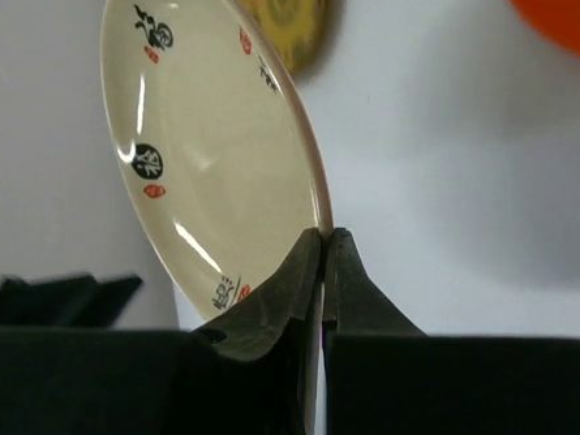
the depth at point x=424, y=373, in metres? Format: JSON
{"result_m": 0.032}
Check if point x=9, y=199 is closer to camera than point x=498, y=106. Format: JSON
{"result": false}
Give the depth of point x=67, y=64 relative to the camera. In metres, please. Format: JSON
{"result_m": 0.764}
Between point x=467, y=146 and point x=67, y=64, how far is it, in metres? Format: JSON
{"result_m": 0.677}
